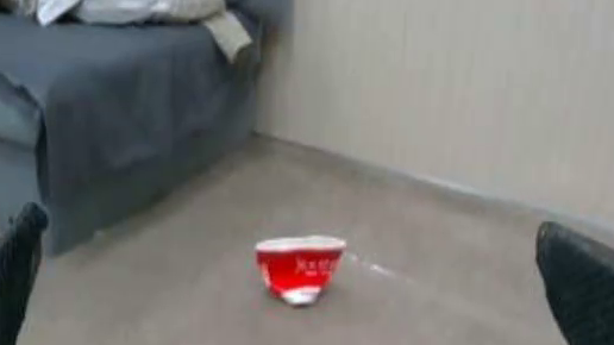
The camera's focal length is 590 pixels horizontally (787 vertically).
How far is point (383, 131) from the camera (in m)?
1.50
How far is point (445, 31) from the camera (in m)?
1.36
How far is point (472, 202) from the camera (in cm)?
136.6
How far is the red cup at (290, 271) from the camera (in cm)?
104.9
